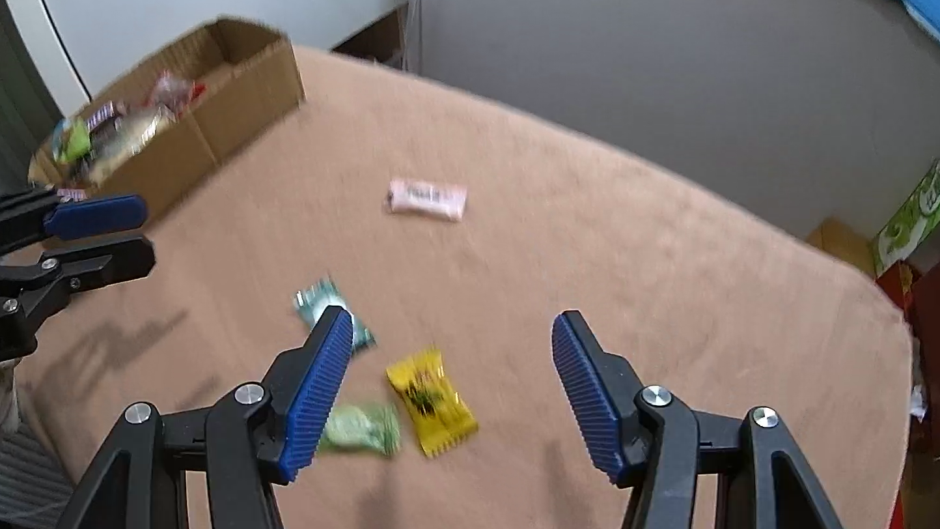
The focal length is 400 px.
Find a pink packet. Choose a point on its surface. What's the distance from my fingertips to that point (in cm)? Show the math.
Where the fingertips would meet: at (452, 324), depth ≈ 12.9 cm
Pink packet: at (427, 198), depth ≈ 25.3 cm
Forward = object depth − fingertip depth = 25.3 − 12.9 = 12.4 cm
Right of the fingertips ≈ -1.5 cm
Down from the fingertips ≈ -4.7 cm
Distance = √(forward² + right² + down²) = √(12.4² + (-1.5)² + (-4.7)²) = 13.3 cm
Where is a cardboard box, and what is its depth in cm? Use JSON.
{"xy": [237, 107], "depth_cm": 26.9}
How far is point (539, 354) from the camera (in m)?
0.190
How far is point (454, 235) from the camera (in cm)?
23.7
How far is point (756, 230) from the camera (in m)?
0.226
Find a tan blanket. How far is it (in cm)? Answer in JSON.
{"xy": [575, 258], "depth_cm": 22.4}
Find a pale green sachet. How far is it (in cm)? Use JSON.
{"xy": [362, 427], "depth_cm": 16.6}
